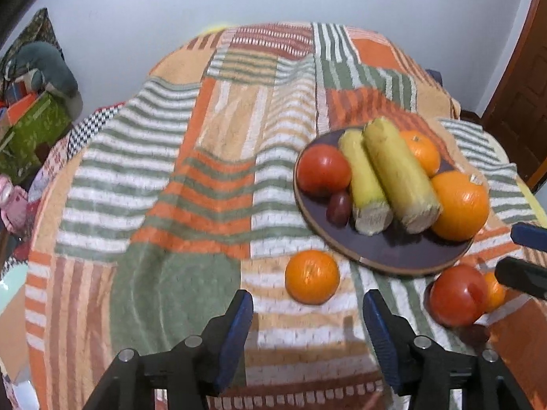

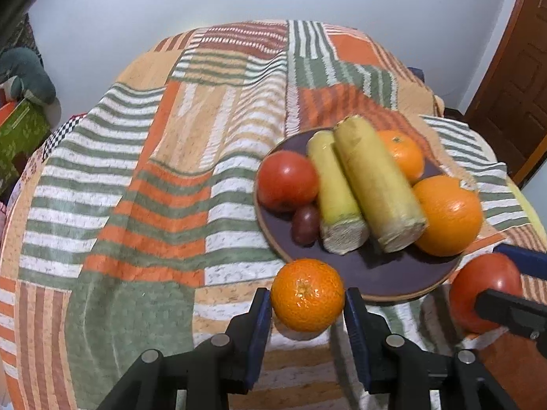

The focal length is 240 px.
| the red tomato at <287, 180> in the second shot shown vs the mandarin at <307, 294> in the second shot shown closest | mandarin |
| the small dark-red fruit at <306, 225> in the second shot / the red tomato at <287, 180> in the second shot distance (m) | 0.033 |
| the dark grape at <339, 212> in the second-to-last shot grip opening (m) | 0.020 |
